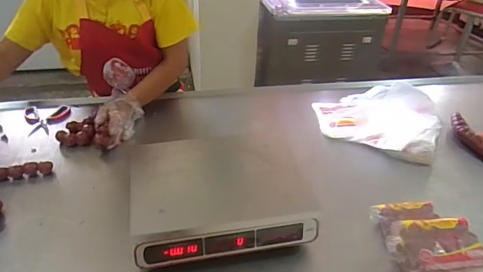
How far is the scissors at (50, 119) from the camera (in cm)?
112.2
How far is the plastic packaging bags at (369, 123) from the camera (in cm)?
109.1
